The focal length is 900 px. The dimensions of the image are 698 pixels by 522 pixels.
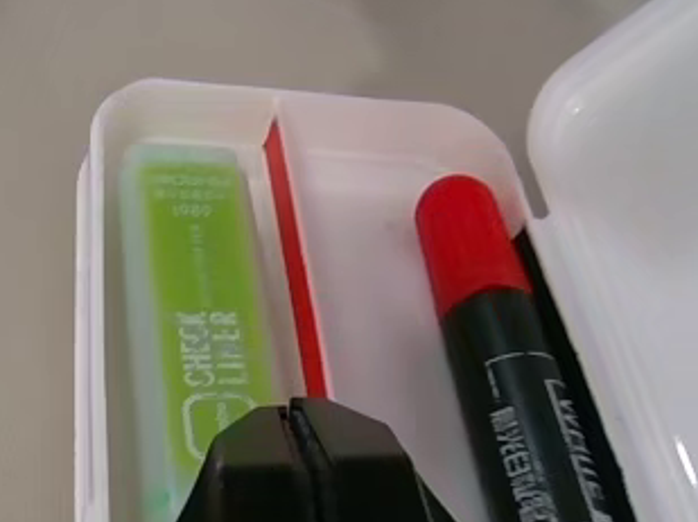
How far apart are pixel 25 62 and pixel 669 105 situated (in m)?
0.135

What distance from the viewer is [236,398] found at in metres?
0.136

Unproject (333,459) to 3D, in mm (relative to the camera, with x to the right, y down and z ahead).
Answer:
(-1, 17, 74)

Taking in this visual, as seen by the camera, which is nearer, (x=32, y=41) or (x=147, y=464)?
(x=147, y=464)

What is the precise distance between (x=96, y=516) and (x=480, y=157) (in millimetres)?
116

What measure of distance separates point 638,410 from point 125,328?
0.089 m

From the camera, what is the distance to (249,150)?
0.613ft

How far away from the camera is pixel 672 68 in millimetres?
175

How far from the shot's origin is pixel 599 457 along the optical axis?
0.152 metres

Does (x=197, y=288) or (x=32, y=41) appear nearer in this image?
(x=197, y=288)

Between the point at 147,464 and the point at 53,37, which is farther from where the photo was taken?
the point at 53,37

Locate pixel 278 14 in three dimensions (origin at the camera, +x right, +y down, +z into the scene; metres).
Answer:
(-0.019, -0.064, 0.240)

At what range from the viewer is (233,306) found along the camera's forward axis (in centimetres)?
14.8

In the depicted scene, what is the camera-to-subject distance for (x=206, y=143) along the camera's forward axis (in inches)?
7.27

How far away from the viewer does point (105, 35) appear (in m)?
0.216

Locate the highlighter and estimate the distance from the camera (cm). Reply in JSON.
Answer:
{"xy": [190, 315], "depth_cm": 14.4}

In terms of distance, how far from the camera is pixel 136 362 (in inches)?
5.43

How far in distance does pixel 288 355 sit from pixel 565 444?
4.8cm
